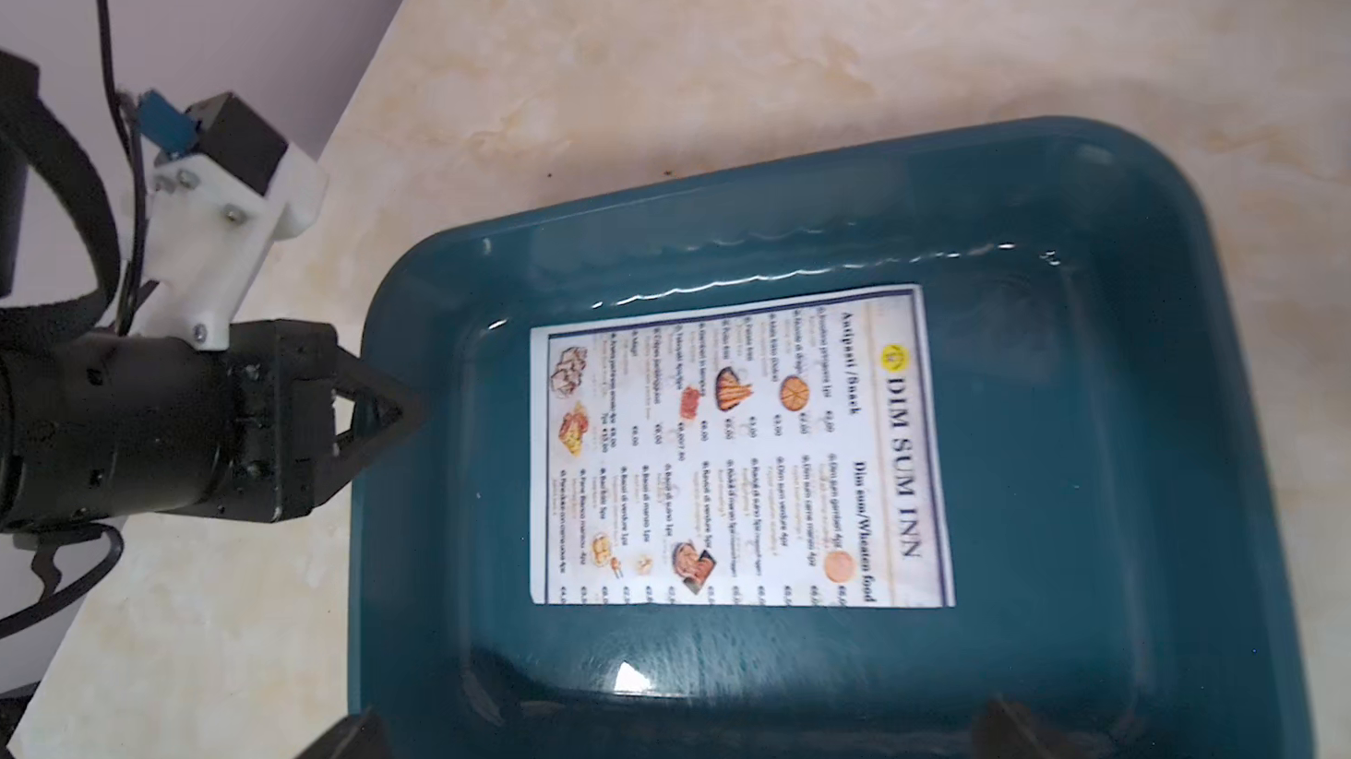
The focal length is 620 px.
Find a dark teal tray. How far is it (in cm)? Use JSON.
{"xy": [1181, 474], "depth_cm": 24.0}
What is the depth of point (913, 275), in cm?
31.4
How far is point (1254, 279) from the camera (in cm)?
27.2
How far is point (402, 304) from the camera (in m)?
0.322
